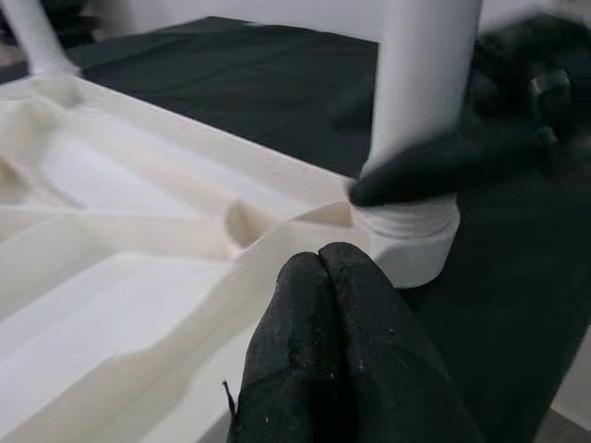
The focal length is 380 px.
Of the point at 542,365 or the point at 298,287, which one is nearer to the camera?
the point at 298,287

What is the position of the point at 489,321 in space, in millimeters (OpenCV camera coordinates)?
(104, 56, 205)

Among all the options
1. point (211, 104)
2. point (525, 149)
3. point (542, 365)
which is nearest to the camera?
point (525, 149)

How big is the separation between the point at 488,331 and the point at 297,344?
178mm

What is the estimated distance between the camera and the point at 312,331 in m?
0.063

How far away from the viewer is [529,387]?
18.0cm

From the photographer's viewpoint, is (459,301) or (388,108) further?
(459,301)

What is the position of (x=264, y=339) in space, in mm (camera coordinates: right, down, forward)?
(-6, 21, 66)

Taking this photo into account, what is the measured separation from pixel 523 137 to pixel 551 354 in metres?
0.126

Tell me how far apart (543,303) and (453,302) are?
5.1 centimetres

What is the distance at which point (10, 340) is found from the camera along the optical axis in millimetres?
203

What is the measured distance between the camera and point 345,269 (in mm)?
78

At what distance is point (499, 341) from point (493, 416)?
40mm

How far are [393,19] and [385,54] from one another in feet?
0.044

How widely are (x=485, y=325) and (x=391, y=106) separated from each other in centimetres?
13.1

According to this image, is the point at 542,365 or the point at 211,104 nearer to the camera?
the point at 542,365

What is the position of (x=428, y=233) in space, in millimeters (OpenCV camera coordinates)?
(65, 6, 190)

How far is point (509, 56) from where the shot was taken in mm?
142

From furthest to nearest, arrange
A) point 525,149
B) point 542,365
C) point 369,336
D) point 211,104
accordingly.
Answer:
point 211,104
point 542,365
point 525,149
point 369,336

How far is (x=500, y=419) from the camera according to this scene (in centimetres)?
16.9

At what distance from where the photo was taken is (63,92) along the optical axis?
1.416 ft

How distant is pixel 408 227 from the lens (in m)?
0.186

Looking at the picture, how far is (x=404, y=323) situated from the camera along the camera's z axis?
6.4cm
